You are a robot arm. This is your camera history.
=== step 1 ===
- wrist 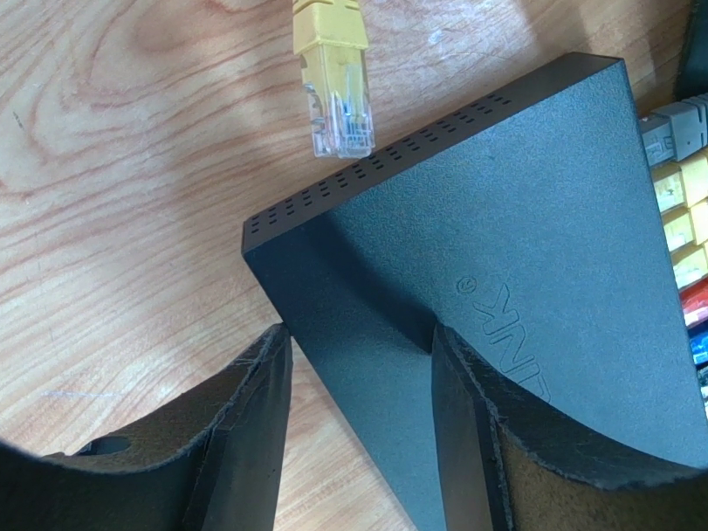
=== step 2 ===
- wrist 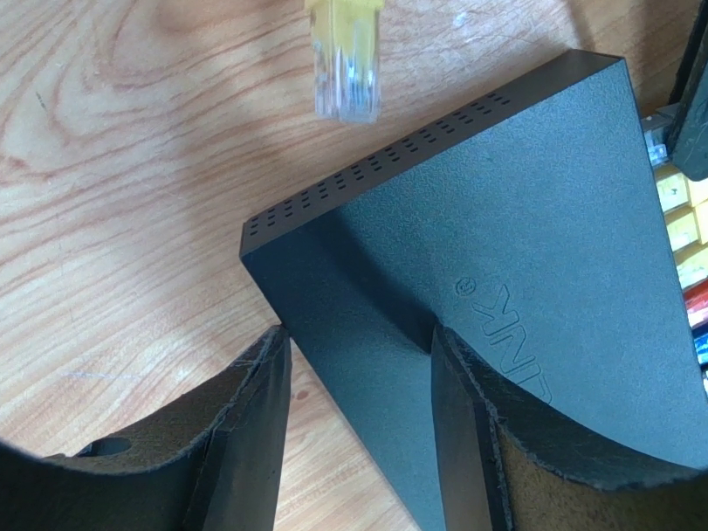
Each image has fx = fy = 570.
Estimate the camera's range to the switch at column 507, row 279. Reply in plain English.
Along the camera's viewing axis, the switch at column 507, row 279 is 5.7 inches out.
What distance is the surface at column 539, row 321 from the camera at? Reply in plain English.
The surface at column 539, row 321 sits 6.0 inches from the camera.
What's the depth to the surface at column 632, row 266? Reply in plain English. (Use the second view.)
The estimated depth of the surface at column 632, row 266 from the camera is 5.9 inches.
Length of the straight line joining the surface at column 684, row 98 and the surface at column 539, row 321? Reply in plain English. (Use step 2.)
The surface at column 684, row 98 and the surface at column 539, row 321 are 2.6 inches apart.
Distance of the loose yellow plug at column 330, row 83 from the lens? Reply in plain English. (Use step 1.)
Along the camera's viewing axis, the loose yellow plug at column 330, row 83 is 4.5 inches out.
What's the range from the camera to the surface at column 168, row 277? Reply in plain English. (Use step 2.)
The distance between the lens and the surface at column 168, row 277 is 6.3 inches.
